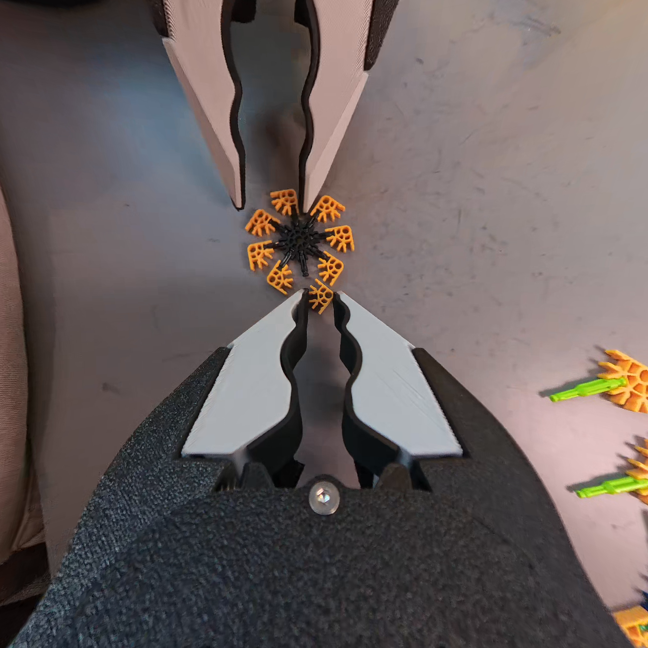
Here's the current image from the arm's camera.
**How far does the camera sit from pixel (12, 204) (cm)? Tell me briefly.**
In this image, the depth of pixel (12, 204) is roughly 16.3 centimeters.

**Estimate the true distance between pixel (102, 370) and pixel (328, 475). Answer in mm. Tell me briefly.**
As the crow flies, pixel (102, 370) to pixel (328, 475) is 143 millimeters.

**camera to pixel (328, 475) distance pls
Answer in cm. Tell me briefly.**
Pixel (328, 475) appears at a camera distance of 15.0 centimeters.

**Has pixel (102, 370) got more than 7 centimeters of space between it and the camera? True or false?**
True

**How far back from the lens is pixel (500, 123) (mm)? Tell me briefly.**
Seen from the camera, pixel (500, 123) lies at a depth of 155 millimeters.

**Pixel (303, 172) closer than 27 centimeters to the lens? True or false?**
True

